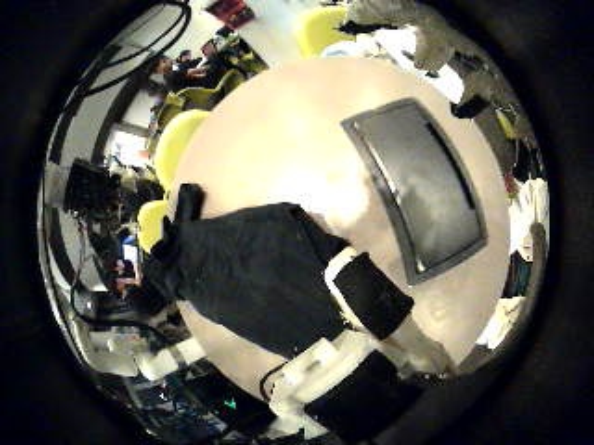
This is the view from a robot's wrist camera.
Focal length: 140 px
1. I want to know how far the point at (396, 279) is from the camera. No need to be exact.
13 cm or so.
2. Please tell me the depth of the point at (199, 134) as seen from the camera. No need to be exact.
Somewhere near 36 cm.
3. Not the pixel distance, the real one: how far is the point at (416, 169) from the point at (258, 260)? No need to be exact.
~24 cm
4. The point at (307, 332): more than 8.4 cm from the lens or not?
Yep
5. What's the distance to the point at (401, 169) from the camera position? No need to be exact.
It's 13 cm away.
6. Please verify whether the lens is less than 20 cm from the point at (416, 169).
Yep
